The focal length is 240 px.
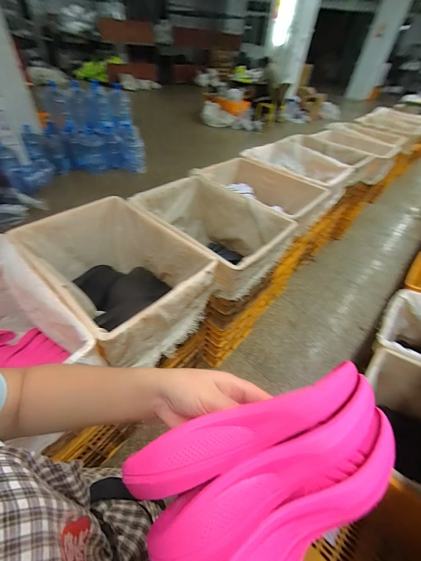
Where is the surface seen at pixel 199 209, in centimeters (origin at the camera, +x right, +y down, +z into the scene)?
(-6.5, -40.9, 138.0)

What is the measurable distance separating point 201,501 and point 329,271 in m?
2.057

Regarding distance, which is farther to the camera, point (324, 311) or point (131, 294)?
point (324, 311)

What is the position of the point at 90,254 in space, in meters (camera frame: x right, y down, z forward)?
(-0.582, -0.127, 1.167)

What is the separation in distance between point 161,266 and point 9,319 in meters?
0.674

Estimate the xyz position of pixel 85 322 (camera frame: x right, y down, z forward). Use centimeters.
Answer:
(-33.4, 11.3, 64.4)

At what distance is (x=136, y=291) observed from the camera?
114.5 cm

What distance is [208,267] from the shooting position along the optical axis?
832mm

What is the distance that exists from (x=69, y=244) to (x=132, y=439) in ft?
3.126

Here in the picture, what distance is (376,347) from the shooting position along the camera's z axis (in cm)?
105.6

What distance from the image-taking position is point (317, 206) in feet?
4.157

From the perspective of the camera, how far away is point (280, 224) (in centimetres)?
116.0

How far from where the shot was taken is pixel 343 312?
1.795 meters

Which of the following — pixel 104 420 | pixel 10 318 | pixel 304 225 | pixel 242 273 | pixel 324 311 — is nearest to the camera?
pixel 104 420

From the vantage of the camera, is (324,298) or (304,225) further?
(324,298)

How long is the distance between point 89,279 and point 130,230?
297mm

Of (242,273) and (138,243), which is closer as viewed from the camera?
(242,273)

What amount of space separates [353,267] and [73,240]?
2.066 m

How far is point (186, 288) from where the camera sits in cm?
76.6

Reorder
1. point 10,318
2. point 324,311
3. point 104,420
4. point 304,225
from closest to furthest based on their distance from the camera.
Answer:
point 104,420 < point 10,318 < point 304,225 < point 324,311

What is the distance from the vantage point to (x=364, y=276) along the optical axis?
200.9 cm

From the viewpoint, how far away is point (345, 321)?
177.7 centimetres

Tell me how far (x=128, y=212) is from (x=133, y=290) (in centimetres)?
36.3
